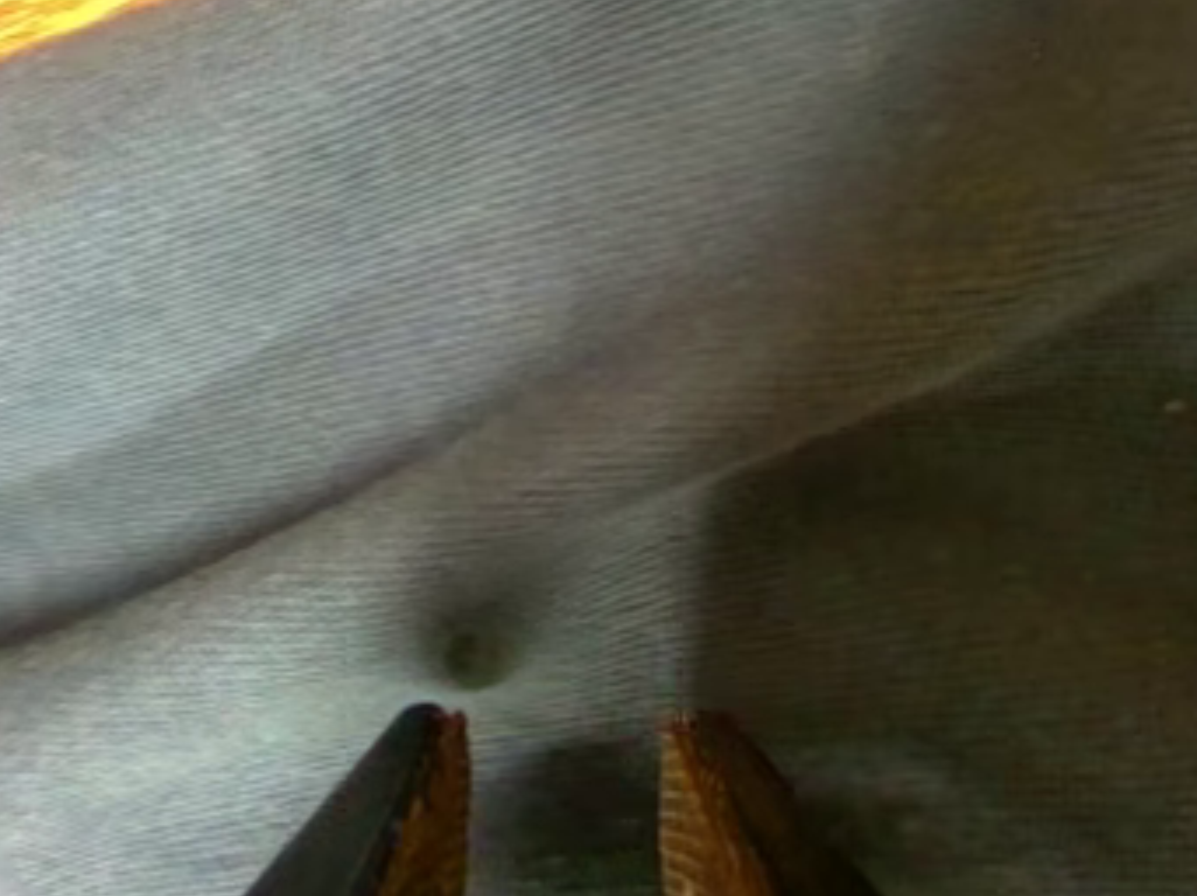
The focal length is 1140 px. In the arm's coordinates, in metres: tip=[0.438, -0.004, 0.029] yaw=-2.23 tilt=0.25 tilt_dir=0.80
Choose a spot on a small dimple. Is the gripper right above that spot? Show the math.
Small dimple: at (474, 649)
Where the gripper would land: (590, 681)
Gap right in the picture ≈ -0.012 m
Gap up in the picture ≈ 0.001 m
Picture right, in the arm's axes = (cos(yaw), sin(yaw)) = (cos(-2.23), sin(-2.23)) = (-0.612, -0.790)
Picture up, in the arm's axes = (-sin(yaw), cos(yaw)) = (0.790, -0.612)
Move = gap right × picture right + gap up × picture up = -0.012 × (-0.612, -0.790) + 0.001 × (0.790, -0.612) = (0.008, 0.009) m
Goal = tip + move = (0.438, -0.004) + (0.008, 0.009) = (0.446, 0.005) m
Length of the move = √(0.008² + 0.009²) = 0.012 m
Lined up (within 0.02 m)? 0.012 < 0.02, so yes
